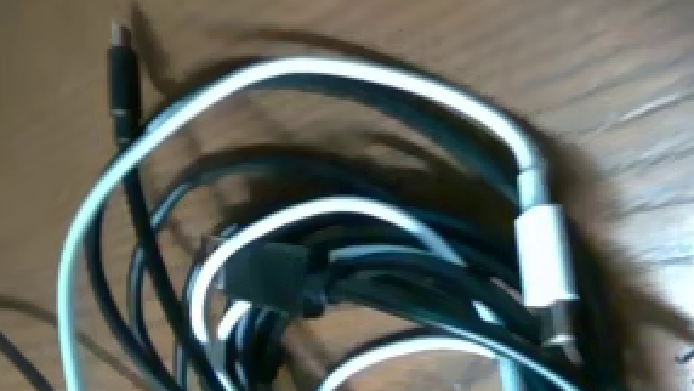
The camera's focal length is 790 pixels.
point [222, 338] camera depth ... 7.8 inches
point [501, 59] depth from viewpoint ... 6.1 inches
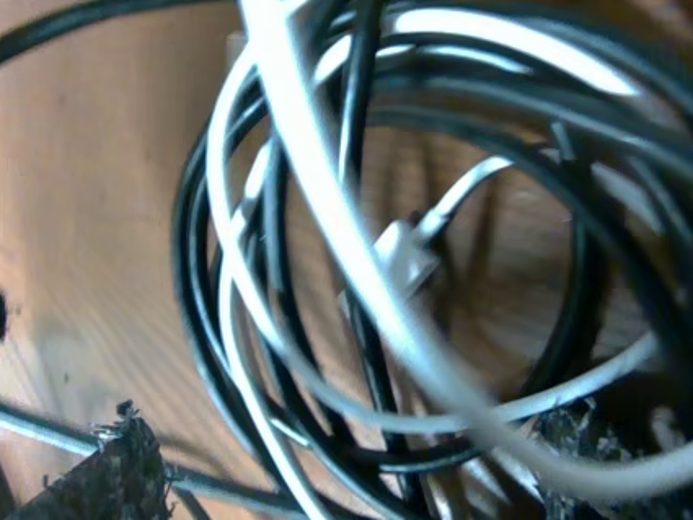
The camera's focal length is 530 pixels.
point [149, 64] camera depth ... 8.4 inches
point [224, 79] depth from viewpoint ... 6.8 inches
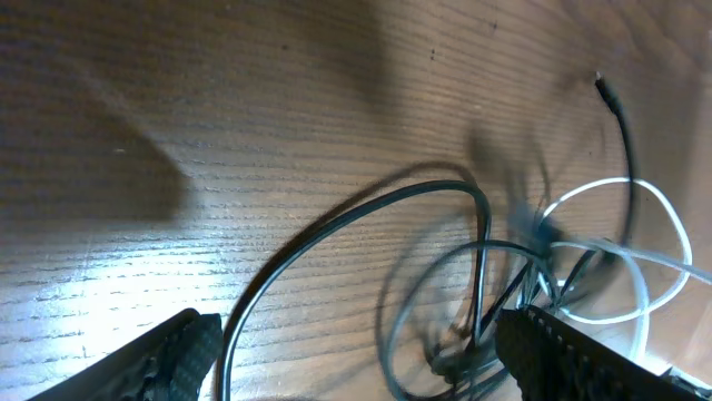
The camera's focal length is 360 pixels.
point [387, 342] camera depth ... 7.6 inches
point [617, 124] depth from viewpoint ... 10.2 inches
